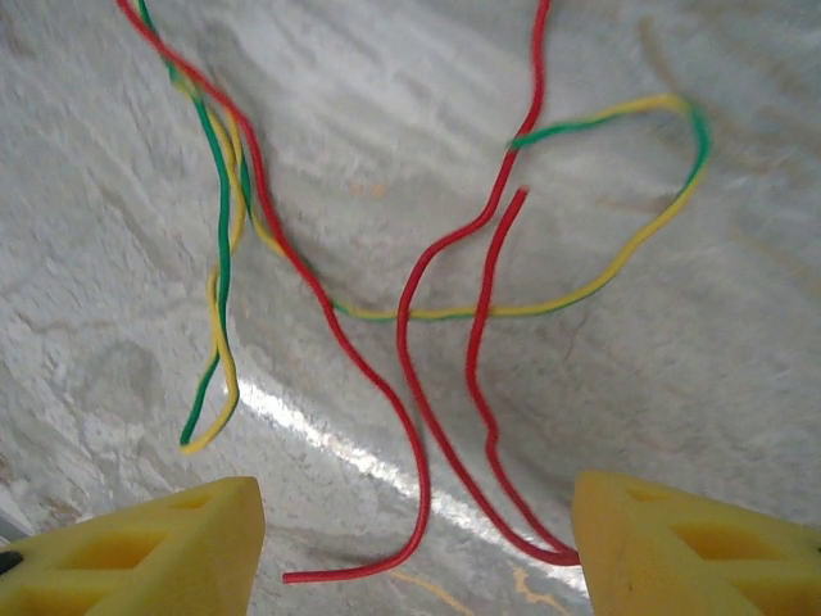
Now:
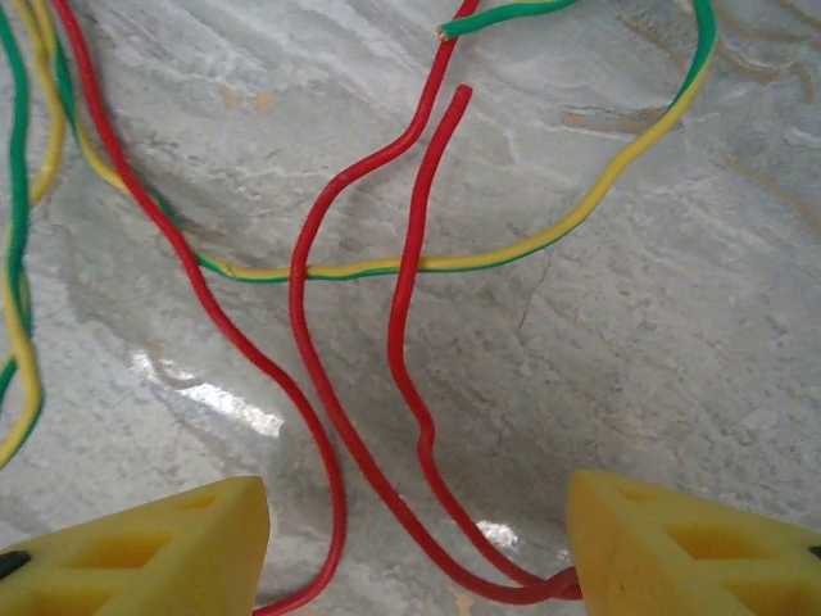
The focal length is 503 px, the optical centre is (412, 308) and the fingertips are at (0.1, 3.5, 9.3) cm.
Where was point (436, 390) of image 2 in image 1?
[501, 404]
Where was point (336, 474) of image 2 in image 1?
[423, 465]
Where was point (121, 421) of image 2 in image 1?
[267, 419]
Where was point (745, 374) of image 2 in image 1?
[751, 401]
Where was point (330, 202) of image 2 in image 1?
[426, 264]
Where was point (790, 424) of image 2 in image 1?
[792, 444]
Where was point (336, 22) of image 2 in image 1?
[432, 133]
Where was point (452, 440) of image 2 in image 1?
[512, 443]
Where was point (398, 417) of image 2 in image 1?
[471, 424]
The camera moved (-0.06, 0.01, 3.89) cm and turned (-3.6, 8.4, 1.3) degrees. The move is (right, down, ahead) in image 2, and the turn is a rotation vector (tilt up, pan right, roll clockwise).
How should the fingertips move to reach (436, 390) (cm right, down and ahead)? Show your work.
Same point in image 1: (501, 404)
Lens distortion: small
With the camera's turn undone = (501, 404) rotated by (3.6, -8.4, -1.3) degrees = (428, 369)
Parallax in y = 369 - 390 = -21 px
Pixels from centre = 369 - 308 = 61 px
Depth = (focal length * move down - pixels from centre * move ahead) / parallax = (503 * 0.01 - 61 * 3.89) / (-21) = (5.03 - 237.29) / (-21) = -232.26 / (-21) = 11.1 cm
Right of the camera = (x - centre x) * depth / focal length = (436 - 412) * 11.1 / 503 = 0.5 cm
Down from the camera = (y - centre y) * depth / focal length = (390 - 308) * 11.1 / 503 = 1.8 cm
From the fingertips = (right, down, depth) - fingertips = (0.5, 1.8, 11.1) - (0.1, 3.5, 9.3) = (0.4, -1.7, 1.8) cm
Between the fingers? no
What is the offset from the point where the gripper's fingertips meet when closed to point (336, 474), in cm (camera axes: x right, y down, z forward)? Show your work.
Same point in image 1: (423, 465)
Lens distortion: small
With the camera's turn undone = (423, 465) rotated by (3.6, -8.4, -1.3) degrees = (353, 432)
Parallax in y = 432 - 474 = -42 px
Pixels from centre = 432 - 308 = 124 px
Depth = (focal length * move down - pixels from centre * move ahead) / parallax = (503 * 0.01 - 124 * 3.89) / (-42) = (5.03 - 482.36) / (-42) = -477.33 / (-42) = 11.4 cm
Right of the camera = (x - centre x) * depth / focal length = (336 - 412) * 11.4 / 503 = -1.7 cm
Down from the camera = (y - centre y) * depth / focal length = (474 - 308) * 11.4 / 503 = 3.8 cm
From the fingertips = (right, down, depth) - fingertips = (-1.7, 3.8, 11.4) - (0.1, 3.5, 9.3) = (-1.8, 0.3, 2.1) cm
Between the fingers? no
